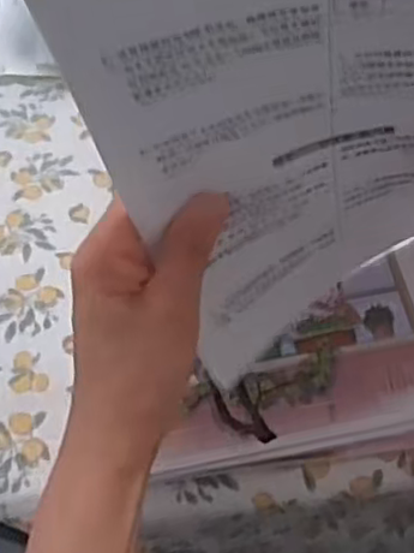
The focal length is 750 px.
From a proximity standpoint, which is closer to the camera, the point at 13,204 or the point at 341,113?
the point at 341,113

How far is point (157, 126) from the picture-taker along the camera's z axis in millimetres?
315

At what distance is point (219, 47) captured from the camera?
28.5 cm

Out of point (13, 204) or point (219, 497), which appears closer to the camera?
point (219, 497)

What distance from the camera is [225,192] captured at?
14.27 inches

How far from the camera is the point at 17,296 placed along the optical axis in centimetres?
50.1

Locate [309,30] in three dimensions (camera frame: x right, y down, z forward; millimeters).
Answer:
(39, -96, 283)

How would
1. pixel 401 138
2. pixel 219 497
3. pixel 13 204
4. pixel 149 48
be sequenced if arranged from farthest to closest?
pixel 13 204 > pixel 219 497 > pixel 401 138 > pixel 149 48

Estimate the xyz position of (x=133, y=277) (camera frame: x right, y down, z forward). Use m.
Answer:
(-0.032, -0.001, 0.347)

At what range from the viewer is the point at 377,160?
385 millimetres

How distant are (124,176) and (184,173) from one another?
0.028 meters

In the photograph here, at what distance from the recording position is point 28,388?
471mm

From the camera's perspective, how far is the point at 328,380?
17.12 inches

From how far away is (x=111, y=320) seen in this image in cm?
34.0

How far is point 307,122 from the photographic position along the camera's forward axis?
33.8cm

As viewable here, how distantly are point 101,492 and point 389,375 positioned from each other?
176 millimetres

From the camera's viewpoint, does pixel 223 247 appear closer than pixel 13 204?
Yes

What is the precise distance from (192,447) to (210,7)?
24.6 cm

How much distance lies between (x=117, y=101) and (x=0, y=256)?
0.255 meters

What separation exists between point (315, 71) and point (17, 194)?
0.991 feet

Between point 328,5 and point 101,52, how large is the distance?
86mm

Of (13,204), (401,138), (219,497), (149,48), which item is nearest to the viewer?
(149,48)

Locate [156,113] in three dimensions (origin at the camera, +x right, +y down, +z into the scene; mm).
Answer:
(-21, -67, 309)
